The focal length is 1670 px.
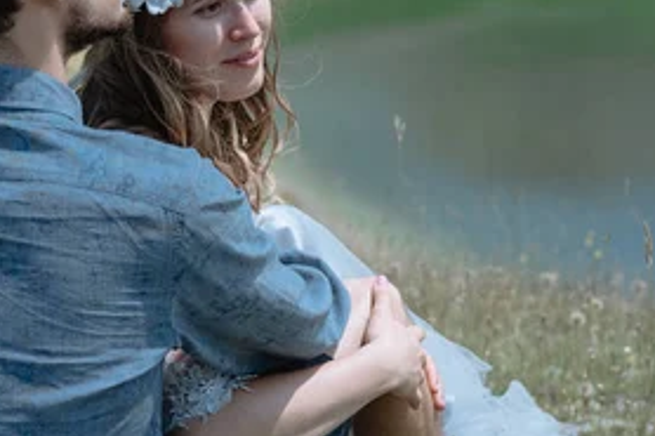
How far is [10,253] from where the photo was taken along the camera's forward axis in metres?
2.73

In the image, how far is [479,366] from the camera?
174 inches

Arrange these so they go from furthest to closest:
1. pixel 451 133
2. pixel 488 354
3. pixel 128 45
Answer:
pixel 451 133 > pixel 488 354 > pixel 128 45

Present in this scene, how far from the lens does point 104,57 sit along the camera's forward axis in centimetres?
378

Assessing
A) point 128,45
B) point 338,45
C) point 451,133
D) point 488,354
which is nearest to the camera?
point 128,45

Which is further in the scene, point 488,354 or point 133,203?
point 488,354

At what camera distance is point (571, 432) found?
497 cm

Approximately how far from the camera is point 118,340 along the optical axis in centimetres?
285

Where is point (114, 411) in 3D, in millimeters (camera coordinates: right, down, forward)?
(-364, 330, 2873)

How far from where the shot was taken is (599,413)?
5.34m

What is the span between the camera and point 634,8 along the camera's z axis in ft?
64.3

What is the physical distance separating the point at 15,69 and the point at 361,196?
1055cm

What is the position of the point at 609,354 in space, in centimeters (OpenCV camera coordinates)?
(100, 49, 592)

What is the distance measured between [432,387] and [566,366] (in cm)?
232

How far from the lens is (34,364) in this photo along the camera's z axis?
2.77m

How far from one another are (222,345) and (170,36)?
926mm

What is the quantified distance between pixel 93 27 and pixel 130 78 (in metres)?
0.84

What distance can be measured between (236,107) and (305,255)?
2.76 ft

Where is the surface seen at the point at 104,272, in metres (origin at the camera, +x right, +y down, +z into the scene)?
(-0.37, 0.09, 2.78)

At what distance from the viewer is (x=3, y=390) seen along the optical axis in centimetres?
276

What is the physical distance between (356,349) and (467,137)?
37.0 ft

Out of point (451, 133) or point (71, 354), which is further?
point (451, 133)
